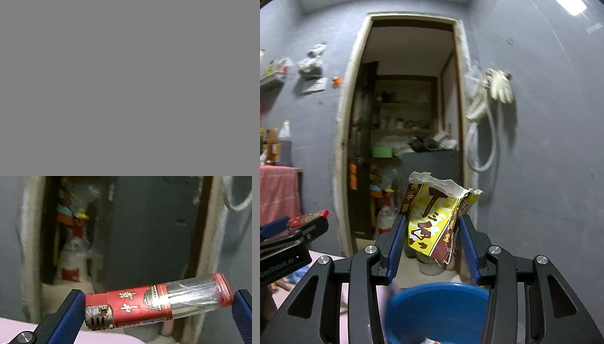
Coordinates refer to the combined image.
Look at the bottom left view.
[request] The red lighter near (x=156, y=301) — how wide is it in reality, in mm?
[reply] 21
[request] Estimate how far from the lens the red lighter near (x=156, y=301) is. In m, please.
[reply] 0.112
